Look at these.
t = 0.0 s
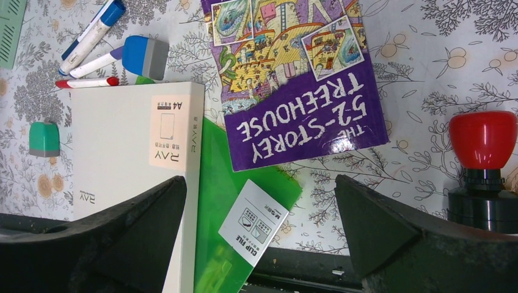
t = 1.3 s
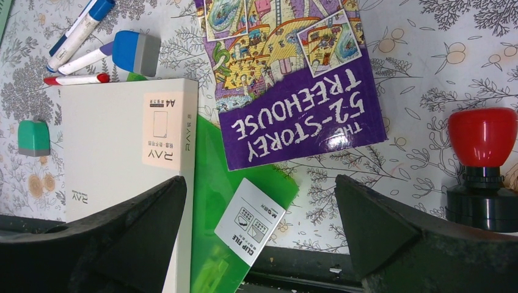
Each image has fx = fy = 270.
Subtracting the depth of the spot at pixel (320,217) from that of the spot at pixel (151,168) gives 2 in.
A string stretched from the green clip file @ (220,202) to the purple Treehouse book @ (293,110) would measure 5 in.
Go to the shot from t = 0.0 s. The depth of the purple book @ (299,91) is 9 in.
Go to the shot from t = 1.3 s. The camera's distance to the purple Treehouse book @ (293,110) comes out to 8 in.
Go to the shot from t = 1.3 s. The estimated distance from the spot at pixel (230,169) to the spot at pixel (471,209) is 7 in.
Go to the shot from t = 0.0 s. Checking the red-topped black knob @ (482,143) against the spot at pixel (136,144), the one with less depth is the red-topped black knob @ (482,143).
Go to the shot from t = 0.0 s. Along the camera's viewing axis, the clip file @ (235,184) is 11 in out.
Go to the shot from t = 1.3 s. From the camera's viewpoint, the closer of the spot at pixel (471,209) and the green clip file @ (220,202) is the spot at pixel (471,209).
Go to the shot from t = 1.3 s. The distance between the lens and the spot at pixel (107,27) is 13 in.
